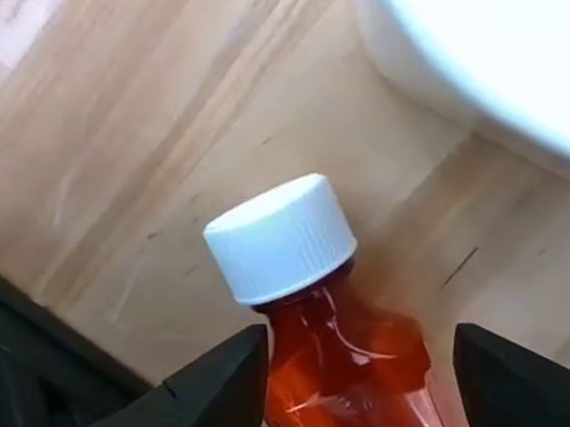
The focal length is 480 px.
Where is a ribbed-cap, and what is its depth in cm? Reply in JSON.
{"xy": [283, 237], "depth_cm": 9.7}
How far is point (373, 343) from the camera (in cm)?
10.7
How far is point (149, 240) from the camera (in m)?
0.124
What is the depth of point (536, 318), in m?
0.130
